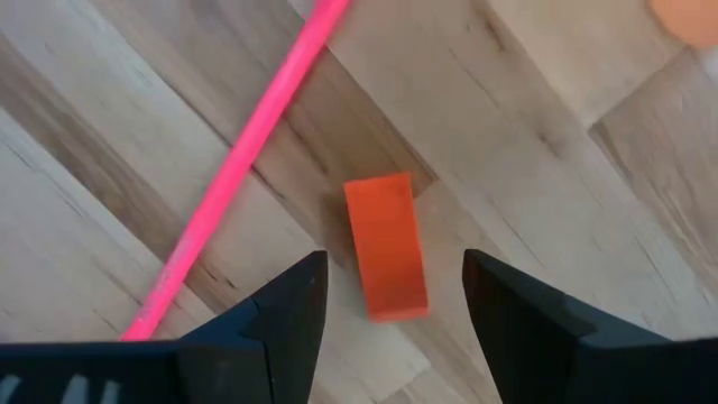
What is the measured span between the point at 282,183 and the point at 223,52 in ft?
0.142

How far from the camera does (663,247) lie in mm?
121

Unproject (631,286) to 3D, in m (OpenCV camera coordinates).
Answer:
(0.091, 0.029, 0.124)

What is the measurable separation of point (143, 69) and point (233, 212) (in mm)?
52

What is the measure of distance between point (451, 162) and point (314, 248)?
0.173ft

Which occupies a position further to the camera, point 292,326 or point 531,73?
point 531,73

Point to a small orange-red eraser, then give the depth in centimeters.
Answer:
(386,247), 11.5 centimeters

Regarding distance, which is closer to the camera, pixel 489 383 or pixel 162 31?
pixel 162 31

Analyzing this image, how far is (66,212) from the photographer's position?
119 mm

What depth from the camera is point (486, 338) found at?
0.091 metres

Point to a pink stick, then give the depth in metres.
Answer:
(242, 146), 0.112 metres

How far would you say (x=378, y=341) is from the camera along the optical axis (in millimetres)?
127

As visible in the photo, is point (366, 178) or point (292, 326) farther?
point (366, 178)

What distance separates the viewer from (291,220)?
119mm

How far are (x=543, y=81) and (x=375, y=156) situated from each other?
0.186 feet

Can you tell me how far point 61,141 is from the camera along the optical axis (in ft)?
0.376

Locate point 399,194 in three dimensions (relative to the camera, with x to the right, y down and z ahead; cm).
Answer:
(1.0, -0.3, 11.2)

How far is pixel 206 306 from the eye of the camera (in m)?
0.125

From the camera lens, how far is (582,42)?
109 millimetres
